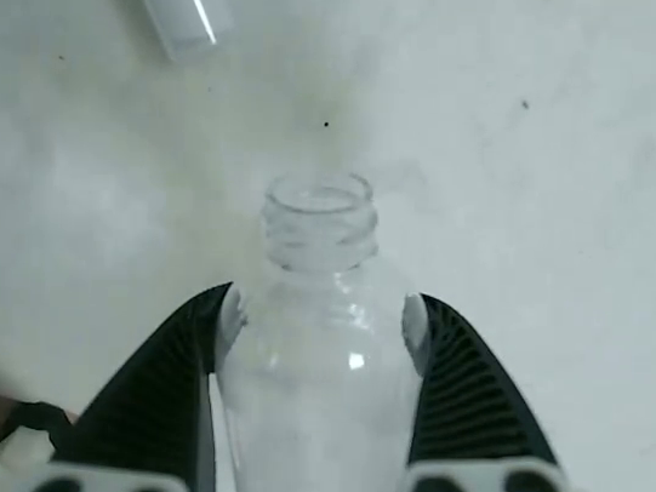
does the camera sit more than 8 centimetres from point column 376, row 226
yes

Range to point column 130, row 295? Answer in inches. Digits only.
7

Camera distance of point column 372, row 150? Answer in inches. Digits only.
6

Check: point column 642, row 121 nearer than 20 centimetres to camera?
yes

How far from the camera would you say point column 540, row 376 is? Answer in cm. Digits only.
18

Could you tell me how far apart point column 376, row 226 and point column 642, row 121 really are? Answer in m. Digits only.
0.08

